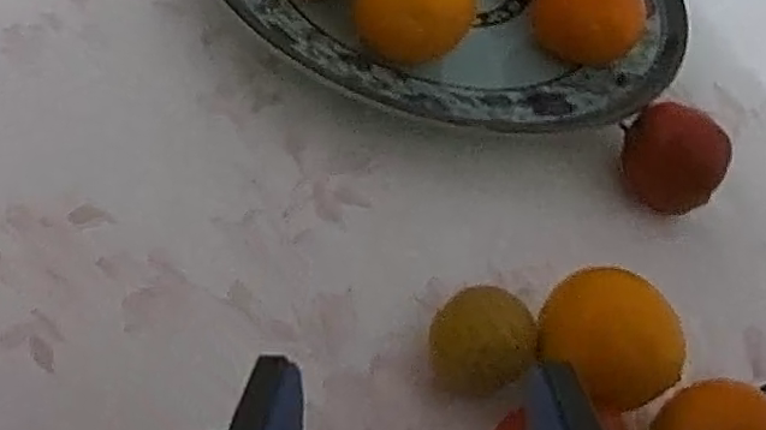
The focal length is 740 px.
Is the red apple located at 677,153 closer to the right or left edge of the photo?
[A] right
[B] left
A
For someone opposite the camera, to bring the red apple closer to the yellowish fruit located at 484,332, should I say move it to your right or left?
[A] right
[B] left
A
Rotate this image 180 degrees: would the red apple then appear higher than the yellowish fruit located at 484,332?
[A] no
[B] yes
A
A horizontal line sweeps up the photo from the bottom edge. Which of the yellowish fruit located at 484,332 or the red apple does it touch first?
[A] the yellowish fruit
[B] the red apple
A
